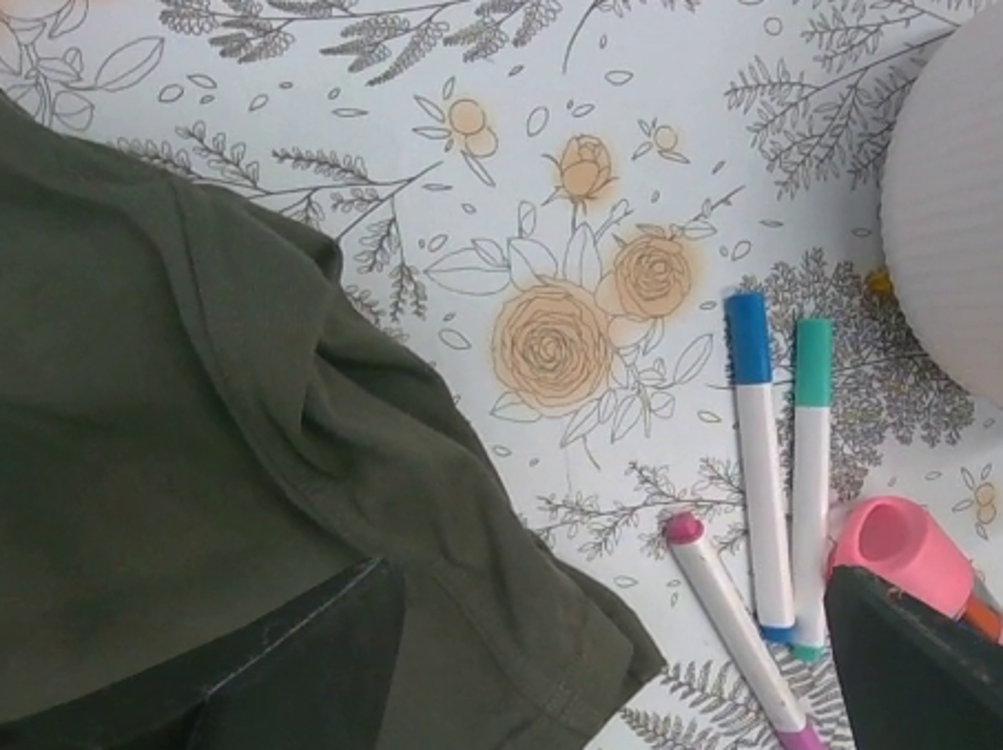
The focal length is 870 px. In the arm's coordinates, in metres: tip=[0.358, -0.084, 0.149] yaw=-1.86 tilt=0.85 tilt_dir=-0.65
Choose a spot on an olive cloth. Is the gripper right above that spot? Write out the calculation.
Olive cloth: at (149, 448)
Going straight down, the gripper lands at: (481, 510)
Offset right in the image ~ -0.082 m
Offset up in the image ~ 0.019 m
Image right, in the arm's axes = (cos(yaw), sin(yaw)) = (cos(-1.86), sin(-1.86)) = (-0.285, -0.958)
Image up, in the arm's axes = (-sin(yaw), cos(yaw)) = (0.958, -0.285)
Move = offset right * image right + offset up * image up = -0.082 * (-0.285, -0.958) + 0.019 * (0.958, -0.285) = (0.042, 0.073) m
Goal = tip + move = (0.358, -0.084) + (0.042, 0.073) = (0.400, -0.011) m
Distance to move = sqrt(0.042**2 + 0.073**2) = 0.084 m
Lined up (within 0.02 m)? 0.084 >= 0.02, so no
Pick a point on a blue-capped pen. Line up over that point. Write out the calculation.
Blue-capped pen: at (760, 459)
Going straight down, the gripper lands at: (481, 510)
Offset right in the image ~ 0.101 m
Offset up in the image ~ 0.011 m
Image right, in the arm's axes = (cos(yaw), sin(yaw)) = (cos(-1.86), sin(-1.86)) = (-0.285, -0.958)
Image up, in the arm's axes = (-sin(yaw), cos(yaw)) = (0.958, -0.285)
Move = offset right * image right + offset up * image up = 0.101 * (-0.285, -0.958) + 0.011 * (0.958, -0.285) = (-0.018, -0.100) m
Goal = tip + move = (0.358, -0.084) + (-0.018, -0.100) = (0.340, -0.184) m
Distance to move = sqrt((-0.018)**2 + (-0.100)**2) = 0.102 m
Already lined up (within 0.02 m)? 0.102 >= 0.02, so no
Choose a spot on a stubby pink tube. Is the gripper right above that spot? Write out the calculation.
Stubby pink tube: at (904, 554)
Going straight down, the gripper lands at: (481, 510)
Offset right in the image ~ 0.140 m
Offset up in the image ~ -0.020 m
Image right, in the arm's axes = (cos(yaw), sin(yaw)) = (cos(-1.86), sin(-1.86)) = (-0.285, -0.958)
Image up, in the arm's axes = (-sin(yaw), cos(yaw)) = (0.958, -0.285)
Move = offset right * image right + offset up * image up = 0.140 * (-0.285, -0.958) + (-0.020) * (0.958, -0.285) = (-0.059, -0.128) m
Goal = tip + move = (0.358, -0.084) + (-0.059, -0.128) = (0.299, -0.212) m
Distance to move = sqrt((-0.059)**2 + (-0.128)**2) = 0.141 m
Lined up (within 0.02 m)? 0.141 >= 0.02, so no
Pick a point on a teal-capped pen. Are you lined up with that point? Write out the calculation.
Teal-capped pen: at (809, 481)
Going straight down, the gripper lands at: (481, 510)
Offset right in the image ~ 0.120 m
Offset up in the image ~ 0.002 m
Image right, in the arm's axes = (cos(yaw), sin(yaw)) = (cos(-1.86), sin(-1.86)) = (-0.285, -0.958)
Image up, in the arm's axes = (-sin(yaw), cos(yaw)) = (0.958, -0.285)
Move = offset right * image right + offset up * image up = 0.120 * (-0.285, -0.958) + 0.002 * (0.958, -0.285) = (-0.032, -0.116) m
Goal = tip + move = (0.358, -0.084) + (-0.032, -0.116) = (0.326, -0.200) m
Distance to move = sqrt((-0.032)**2 + (-0.116)**2) = 0.120 m
Lined up (within 0.02 m)? 0.120 >= 0.02, so no
